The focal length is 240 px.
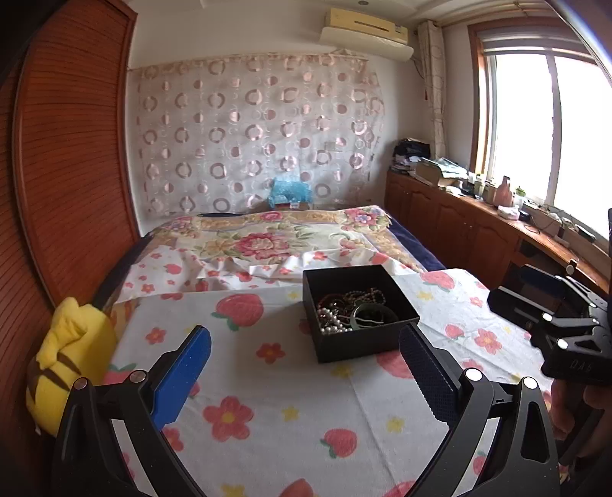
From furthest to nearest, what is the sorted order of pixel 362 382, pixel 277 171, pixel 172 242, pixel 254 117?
1. pixel 277 171
2. pixel 254 117
3. pixel 172 242
4. pixel 362 382

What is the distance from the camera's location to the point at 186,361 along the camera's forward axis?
82mm

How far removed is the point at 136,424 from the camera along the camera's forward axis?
0.128 ft

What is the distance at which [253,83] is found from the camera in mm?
1531

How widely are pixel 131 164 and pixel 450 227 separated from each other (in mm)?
2725

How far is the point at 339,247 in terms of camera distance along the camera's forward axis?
3.705 ft

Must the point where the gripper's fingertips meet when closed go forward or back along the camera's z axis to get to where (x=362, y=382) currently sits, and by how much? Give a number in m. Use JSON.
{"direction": "forward", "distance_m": 0.113}

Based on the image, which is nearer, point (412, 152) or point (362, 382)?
point (362, 382)

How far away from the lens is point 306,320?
0.34 metres

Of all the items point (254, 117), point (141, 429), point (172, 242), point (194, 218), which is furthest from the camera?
point (254, 117)

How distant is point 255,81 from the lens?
1.53 metres

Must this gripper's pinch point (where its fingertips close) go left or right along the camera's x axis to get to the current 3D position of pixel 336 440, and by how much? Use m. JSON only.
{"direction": "right", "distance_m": 0.031}

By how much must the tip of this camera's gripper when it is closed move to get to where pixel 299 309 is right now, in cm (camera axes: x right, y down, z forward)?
(-0.9, 4.0, 22.5)

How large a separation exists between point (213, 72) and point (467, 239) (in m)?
2.36

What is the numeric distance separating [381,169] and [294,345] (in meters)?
2.24

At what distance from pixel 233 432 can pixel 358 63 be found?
8.078 ft

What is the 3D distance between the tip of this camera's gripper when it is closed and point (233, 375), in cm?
17.7

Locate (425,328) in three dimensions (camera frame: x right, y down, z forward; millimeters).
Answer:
(181, 104, 313)

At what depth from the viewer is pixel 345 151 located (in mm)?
1967

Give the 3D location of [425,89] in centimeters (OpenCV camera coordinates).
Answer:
(124.5, -178.0, 172.9)

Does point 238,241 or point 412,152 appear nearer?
point 238,241

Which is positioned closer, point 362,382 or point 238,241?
point 362,382

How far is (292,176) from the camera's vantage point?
205.3 centimetres

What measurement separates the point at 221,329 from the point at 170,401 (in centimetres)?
26.2

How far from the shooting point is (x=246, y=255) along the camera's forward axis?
1.04 m

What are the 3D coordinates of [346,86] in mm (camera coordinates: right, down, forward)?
(364, -1553, 1658)

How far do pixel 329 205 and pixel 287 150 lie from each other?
0.65m
